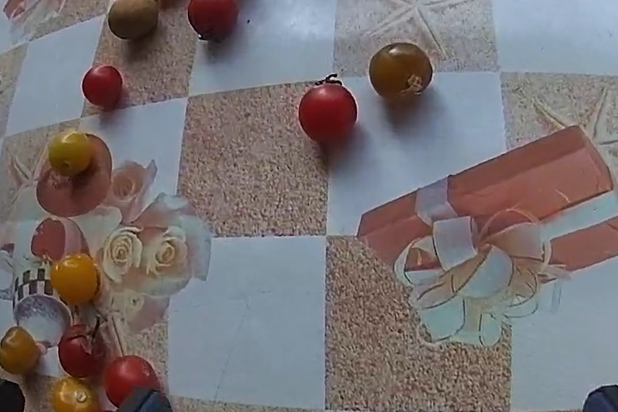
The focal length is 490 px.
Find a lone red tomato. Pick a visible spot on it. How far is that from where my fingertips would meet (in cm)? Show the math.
Where the fingertips would meet: pixel (378, 387), depth ≈ 12.9 cm
Lone red tomato: pixel (328, 112), depth ≈ 16.7 cm
Ahead = object depth - fingertip depth = 16.7 - 12.9 = 3.8 cm
Right of the fingertips ≈ -1.7 cm
Down from the fingertips ≈ -8.6 cm
Total distance = √(ahead² + right² + down²) = √(3.8² + (-1.7)² + (-8.6)²) = 9.6 cm
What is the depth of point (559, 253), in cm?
16.4
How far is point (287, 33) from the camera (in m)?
0.193
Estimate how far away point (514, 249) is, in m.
0.167
